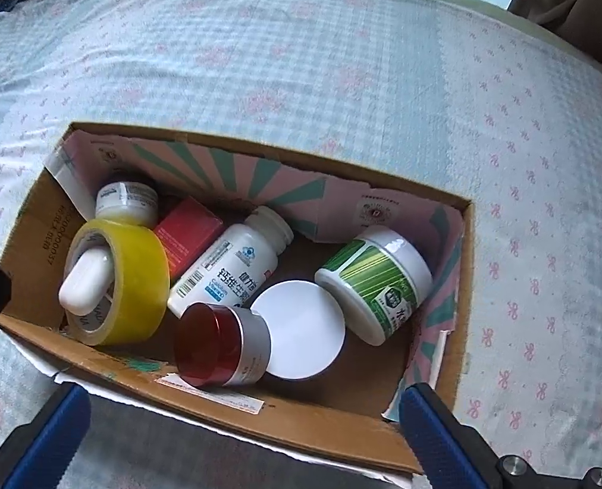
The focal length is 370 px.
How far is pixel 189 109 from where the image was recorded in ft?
1.218

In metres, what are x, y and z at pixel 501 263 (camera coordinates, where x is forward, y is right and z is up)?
(0.302, 0.187, -0.012)

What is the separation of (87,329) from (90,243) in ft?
0.225

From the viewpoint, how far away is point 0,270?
86 millimetres

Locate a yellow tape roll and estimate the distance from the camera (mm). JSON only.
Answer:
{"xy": [138, 292], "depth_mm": 225}

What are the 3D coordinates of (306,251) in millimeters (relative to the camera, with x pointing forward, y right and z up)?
(302, 5, -6)

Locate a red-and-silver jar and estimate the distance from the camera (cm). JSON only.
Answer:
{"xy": [220, 345], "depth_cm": 20.4}

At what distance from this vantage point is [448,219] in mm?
235

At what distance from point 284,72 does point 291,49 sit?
4.8 centimetres

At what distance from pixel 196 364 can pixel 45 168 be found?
0.637 ft

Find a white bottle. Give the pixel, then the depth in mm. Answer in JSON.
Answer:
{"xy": [231, 263], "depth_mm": 254}

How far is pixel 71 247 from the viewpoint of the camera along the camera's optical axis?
0.252 metres

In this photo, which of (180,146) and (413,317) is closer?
(180,146)

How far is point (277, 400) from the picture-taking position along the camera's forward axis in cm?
22.8

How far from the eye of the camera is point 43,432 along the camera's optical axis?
0.214ft

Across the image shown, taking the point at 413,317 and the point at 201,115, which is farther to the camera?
the point at 201,115

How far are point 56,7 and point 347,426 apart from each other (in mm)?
888

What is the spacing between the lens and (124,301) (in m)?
0.216

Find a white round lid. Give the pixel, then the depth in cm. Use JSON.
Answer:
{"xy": [301, 331], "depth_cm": 23.9}

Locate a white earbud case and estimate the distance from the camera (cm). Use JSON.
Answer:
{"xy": [84, 278], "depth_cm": 23.1}

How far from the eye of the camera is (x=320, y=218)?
0.880 feet

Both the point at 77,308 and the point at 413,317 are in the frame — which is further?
the point at 413,317

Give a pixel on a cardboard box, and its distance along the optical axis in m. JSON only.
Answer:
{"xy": [336, 426], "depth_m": 0.204}
